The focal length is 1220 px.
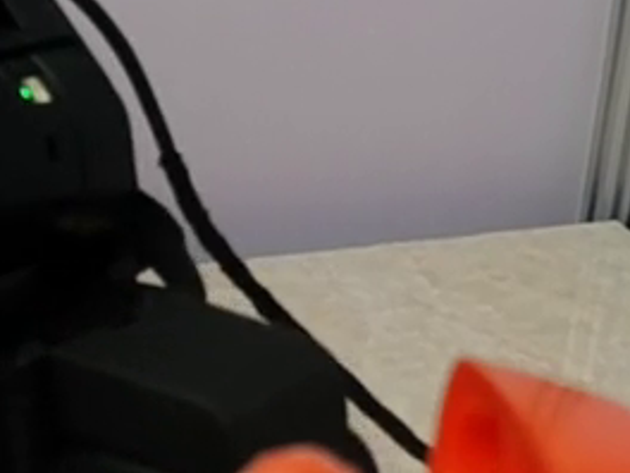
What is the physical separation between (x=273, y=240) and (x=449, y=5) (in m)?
0.223

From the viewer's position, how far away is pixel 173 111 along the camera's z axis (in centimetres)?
85.1

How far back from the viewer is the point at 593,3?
0.969 meters

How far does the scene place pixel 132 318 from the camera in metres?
0.260

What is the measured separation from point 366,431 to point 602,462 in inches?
22.99

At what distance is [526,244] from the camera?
926 millimetres

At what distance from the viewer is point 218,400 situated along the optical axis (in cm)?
22.3

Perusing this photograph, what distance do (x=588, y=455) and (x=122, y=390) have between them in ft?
0.540

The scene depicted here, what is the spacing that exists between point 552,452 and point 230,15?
785 millimetres

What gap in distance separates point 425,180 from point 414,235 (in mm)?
47

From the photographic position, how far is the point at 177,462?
0.754 feet

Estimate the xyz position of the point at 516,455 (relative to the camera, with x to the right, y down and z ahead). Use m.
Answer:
(0.014, 0.015, 0.082)

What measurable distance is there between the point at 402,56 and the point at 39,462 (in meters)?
0.698

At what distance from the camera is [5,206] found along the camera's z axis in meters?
0.256

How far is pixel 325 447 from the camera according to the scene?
24.3cm

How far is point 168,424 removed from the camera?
0.228m

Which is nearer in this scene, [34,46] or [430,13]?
[34,46]

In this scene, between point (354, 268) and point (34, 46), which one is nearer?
point (34, 46)

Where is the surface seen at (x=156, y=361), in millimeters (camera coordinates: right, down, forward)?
(-31, 25, 238)

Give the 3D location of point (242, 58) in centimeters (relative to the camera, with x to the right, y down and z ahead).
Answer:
(-5.2, -12.6, 85.8)
